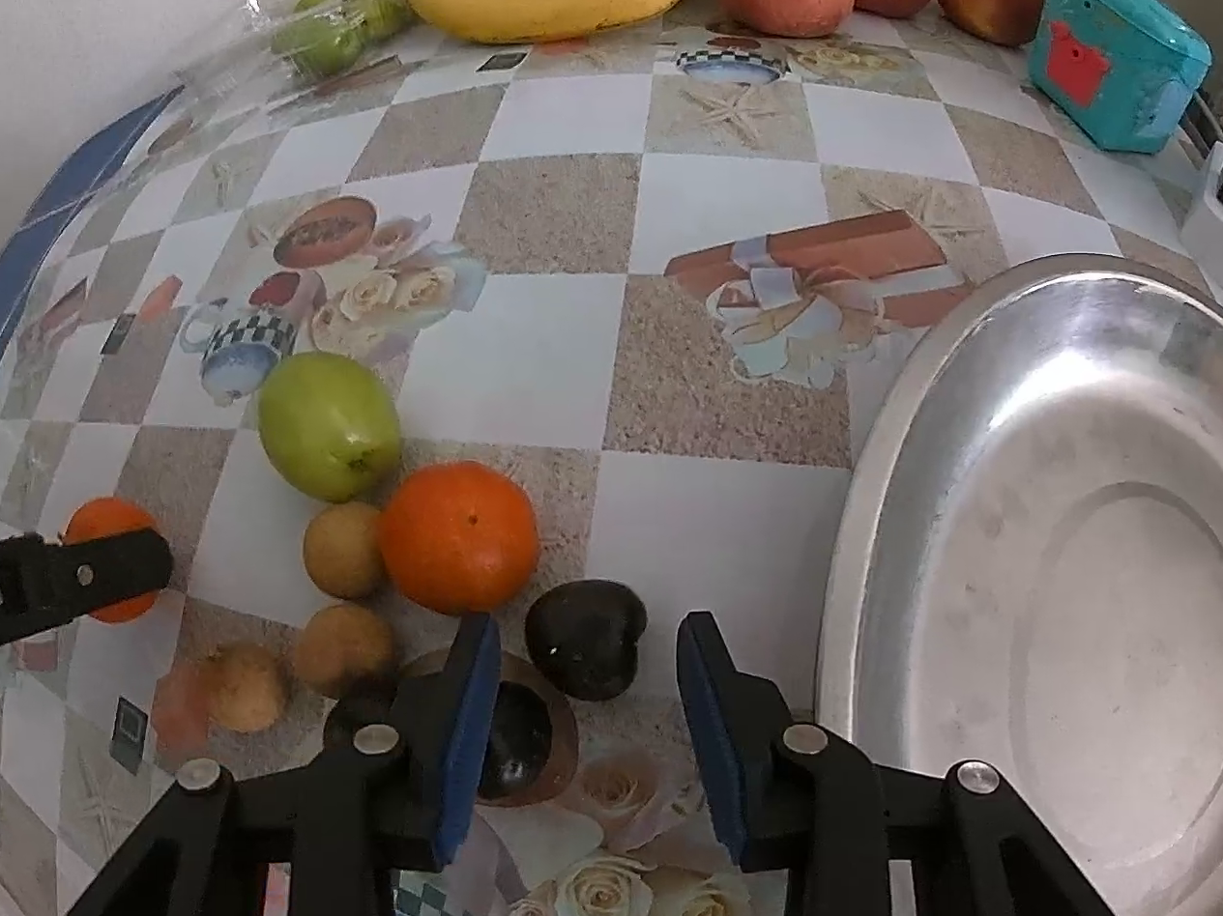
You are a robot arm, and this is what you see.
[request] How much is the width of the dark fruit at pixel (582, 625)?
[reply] 1.0 inches
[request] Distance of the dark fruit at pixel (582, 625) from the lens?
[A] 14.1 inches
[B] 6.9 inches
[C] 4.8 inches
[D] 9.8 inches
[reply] [C] 4.8 inches
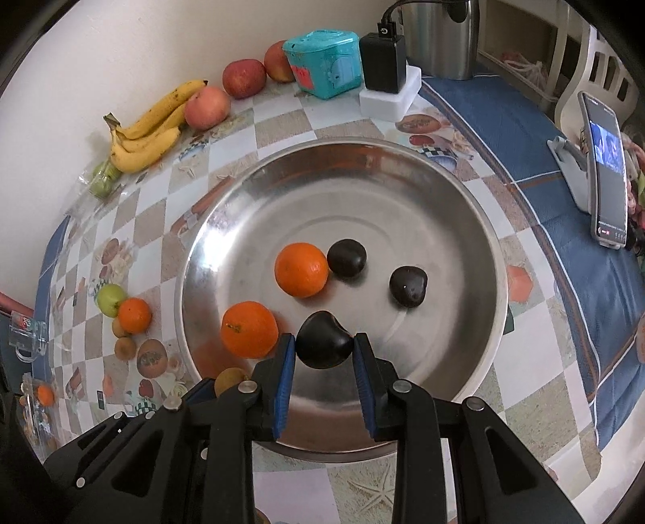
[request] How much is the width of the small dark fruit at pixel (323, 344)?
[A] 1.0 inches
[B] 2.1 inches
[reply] [A] 1.0 inches
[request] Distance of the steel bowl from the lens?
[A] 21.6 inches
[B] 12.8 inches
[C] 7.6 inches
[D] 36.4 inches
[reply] [C] 7.6 inches
